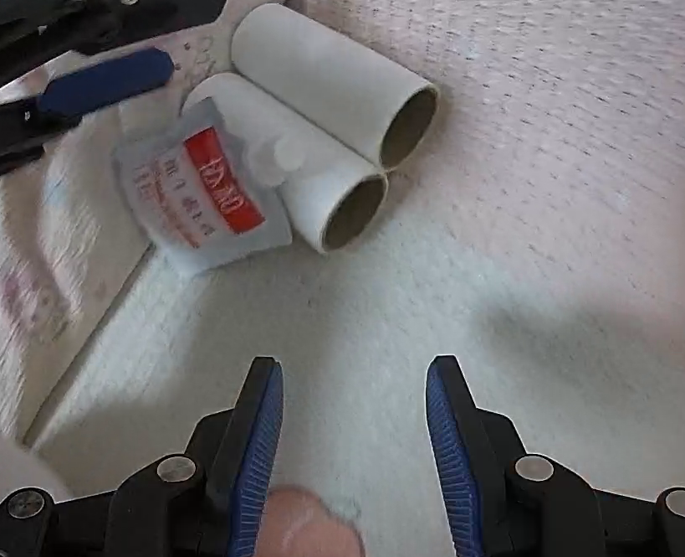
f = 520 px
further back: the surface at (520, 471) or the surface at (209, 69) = surface at (209, 69)
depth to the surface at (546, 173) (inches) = 8.2
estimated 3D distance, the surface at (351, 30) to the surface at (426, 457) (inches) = 8.0
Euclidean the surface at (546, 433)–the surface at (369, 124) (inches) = 6.1
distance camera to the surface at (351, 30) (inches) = 9.1
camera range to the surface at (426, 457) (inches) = 8.4
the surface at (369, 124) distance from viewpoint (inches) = 8.1
